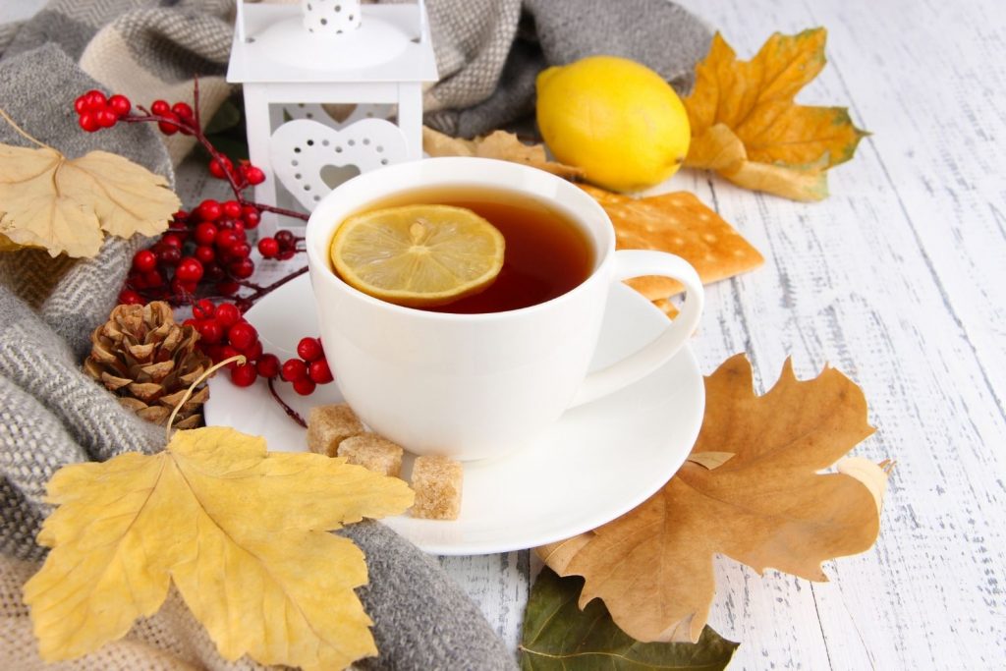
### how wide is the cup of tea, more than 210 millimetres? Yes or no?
no

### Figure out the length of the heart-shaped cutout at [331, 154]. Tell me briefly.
Maybe 50 millimetres.

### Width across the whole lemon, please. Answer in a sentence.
I'd say 66 millimetres.

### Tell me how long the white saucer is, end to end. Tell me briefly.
144 millimetres end to end.

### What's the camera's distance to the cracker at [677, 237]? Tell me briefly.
595 millimetres.

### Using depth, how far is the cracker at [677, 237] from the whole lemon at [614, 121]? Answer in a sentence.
The distance is about 55 millimetres.

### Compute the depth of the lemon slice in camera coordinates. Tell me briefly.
About 460 millimetres from the camera.

